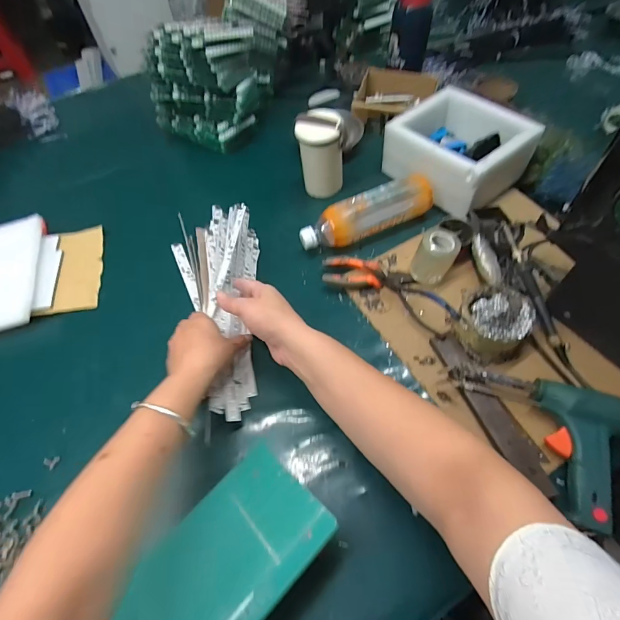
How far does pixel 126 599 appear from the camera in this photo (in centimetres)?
34.9

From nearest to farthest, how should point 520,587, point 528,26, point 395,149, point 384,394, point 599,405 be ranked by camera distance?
point 520,587 → point 384,394 → point 599,405 → point 395,149 → point 528,26

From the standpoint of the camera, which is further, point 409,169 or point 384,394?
point 409,169

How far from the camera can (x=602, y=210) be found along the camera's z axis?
368mm

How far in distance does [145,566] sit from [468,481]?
32.3 centimetres

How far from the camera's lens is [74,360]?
537 millimetres

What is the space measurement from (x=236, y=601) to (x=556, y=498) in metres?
0.338

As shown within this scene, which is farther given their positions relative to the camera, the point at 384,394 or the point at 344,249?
the point at 344,249

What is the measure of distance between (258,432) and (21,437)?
0.304m

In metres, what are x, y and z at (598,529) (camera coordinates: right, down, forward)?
(0.276, 0.209, 0.354)

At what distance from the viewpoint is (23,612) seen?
0.223 meters

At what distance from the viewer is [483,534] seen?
0.281 m

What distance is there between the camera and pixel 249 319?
40.6 centimetres

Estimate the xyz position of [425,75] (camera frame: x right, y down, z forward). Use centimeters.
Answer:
(25.8, -52.5, 82.9)

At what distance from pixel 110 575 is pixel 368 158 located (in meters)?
0.708

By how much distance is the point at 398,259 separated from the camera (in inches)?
22.92

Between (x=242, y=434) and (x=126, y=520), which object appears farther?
(x=242, y=434)

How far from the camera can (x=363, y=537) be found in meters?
0.397

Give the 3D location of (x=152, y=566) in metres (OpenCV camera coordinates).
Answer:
(-0.157, 0.256, 0.370)

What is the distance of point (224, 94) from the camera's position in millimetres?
668

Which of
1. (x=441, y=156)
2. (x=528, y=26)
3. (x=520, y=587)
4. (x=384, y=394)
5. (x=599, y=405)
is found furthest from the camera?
(x=528, y=26)

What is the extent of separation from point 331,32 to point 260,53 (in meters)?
0.272

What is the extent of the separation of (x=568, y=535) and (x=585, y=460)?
0.186 metres
